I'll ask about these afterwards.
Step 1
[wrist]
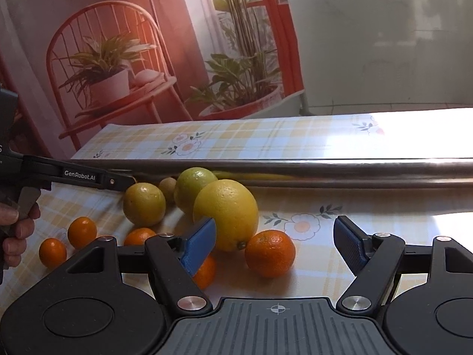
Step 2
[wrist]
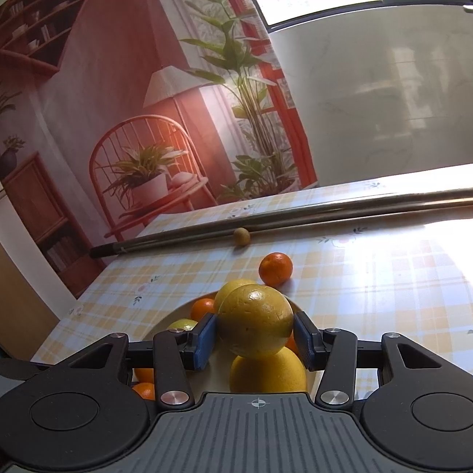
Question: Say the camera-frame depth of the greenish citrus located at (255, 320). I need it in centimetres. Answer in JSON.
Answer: {"value_cm": 13.0}

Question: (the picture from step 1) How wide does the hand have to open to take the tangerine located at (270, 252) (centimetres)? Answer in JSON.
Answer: {"value_cm": 3.6}

